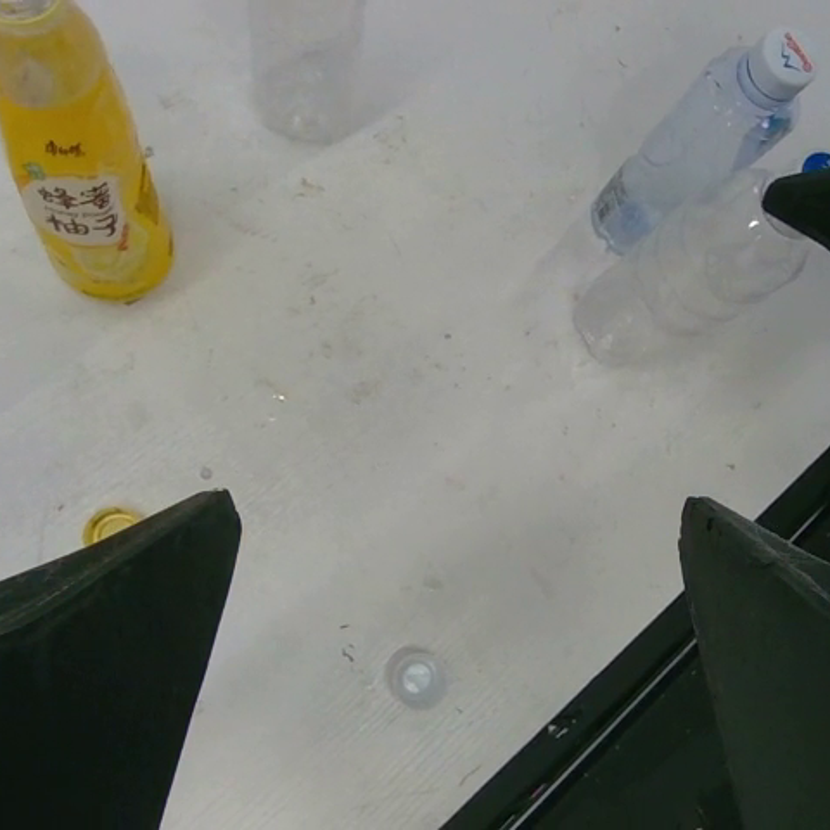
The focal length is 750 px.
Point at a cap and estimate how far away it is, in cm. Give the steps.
Location: (778, 61)
Opposite edges: (757, 88), (805, 40)
Span in pixels = sqrt((805 - 757)^2 + (88 - 40)^2) = 68 px
Actual span ≈ 3.2 cm
Depth = focal length * actual span / span in pixels = 750 * 3.2 / 68 = 35.3 cm
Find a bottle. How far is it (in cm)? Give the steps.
Location: (61, 111)
Opposite edges: (8, 163), (131, 121)
Span in pixels = sqrt((131 - 8)^2 + (163 - 121)^2) = 130 px
Actual span ≈ 5.1 cm
Depth = focal length * actual span / span in pixels = 750 * 5.1 / 130 = 29.4 cm
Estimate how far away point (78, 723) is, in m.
0.093
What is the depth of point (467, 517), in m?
0.458
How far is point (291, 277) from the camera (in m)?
0.459
